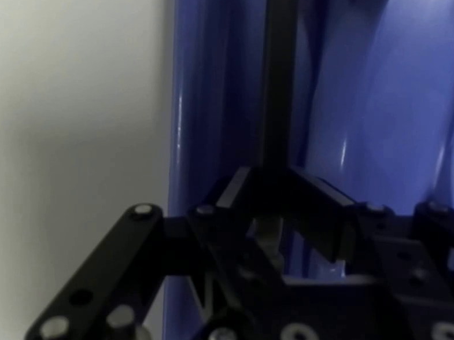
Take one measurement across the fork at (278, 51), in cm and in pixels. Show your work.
Physical span ≈ 1.2 cm
Endpoints: (263, 50), (294, 52)
Apparent span = sqrt((294 - 263)^2 + (52 - 50)^2) = 31 px
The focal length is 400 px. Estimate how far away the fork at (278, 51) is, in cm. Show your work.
Distance from the camera = focal length * physical span / apparent span = 400 * 1.2 / 31 = 15.5 cm
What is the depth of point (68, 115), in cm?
21.3
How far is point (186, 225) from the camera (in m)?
0.127
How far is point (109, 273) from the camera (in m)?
0.097
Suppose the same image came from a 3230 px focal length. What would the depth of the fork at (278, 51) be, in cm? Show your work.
Distance from the camera = focal length * physical span / apparent span = 3230 * 1.2 / 31 = 125.0 cm
